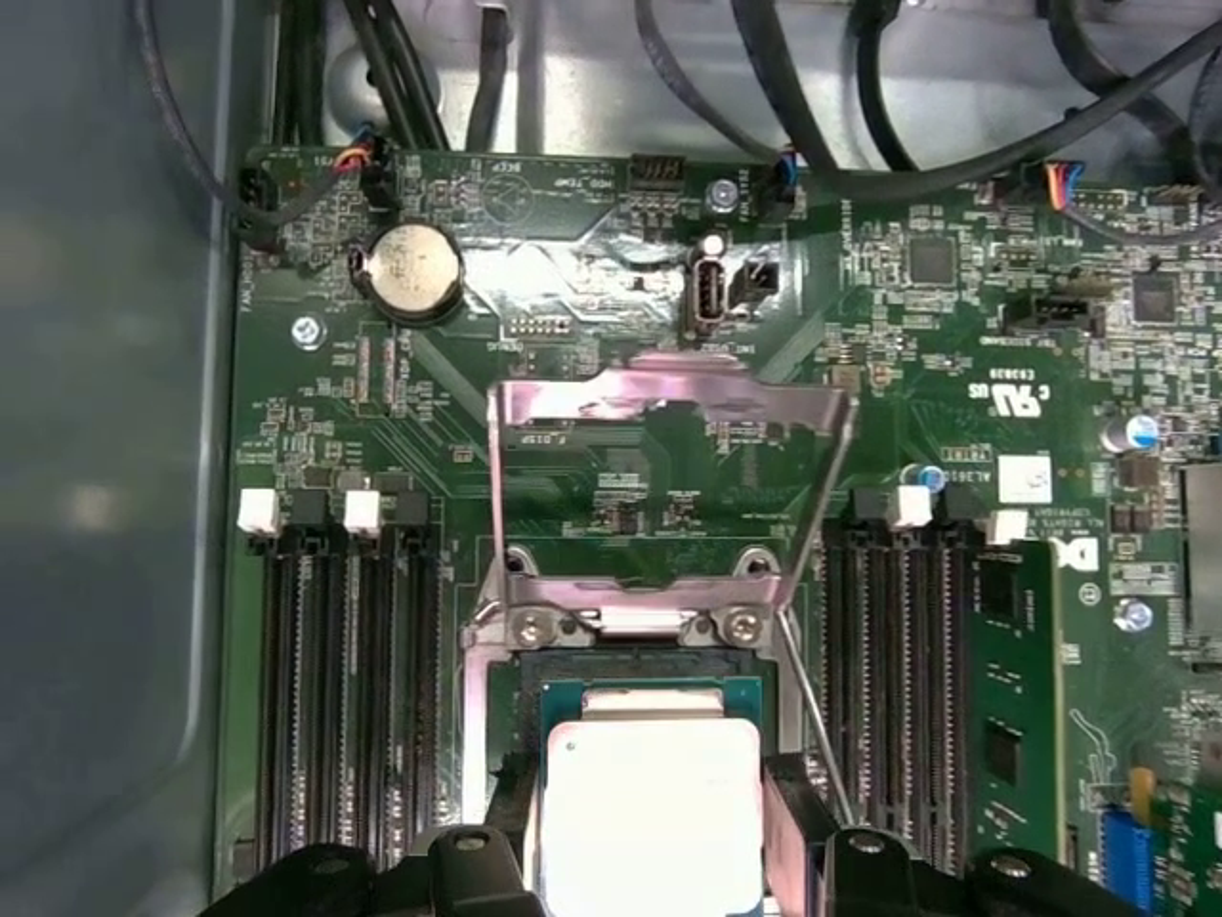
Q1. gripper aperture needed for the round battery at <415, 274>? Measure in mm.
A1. In reality, the round battery at <415, 274> is 25 mm wide.

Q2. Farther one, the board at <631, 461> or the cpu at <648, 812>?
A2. Of the pair the board at <631, 461> and the cpu at <648, 812>, the one farther out is the board.

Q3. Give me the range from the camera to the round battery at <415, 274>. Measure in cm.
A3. From where the picture was taken, the round battery at <415, 274> is about 16.7 cm away.

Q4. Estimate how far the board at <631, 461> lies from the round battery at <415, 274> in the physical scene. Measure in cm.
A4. The vector from the round battery at <415, 274> to the board at <631, 461> has a length of 6.3 cm.

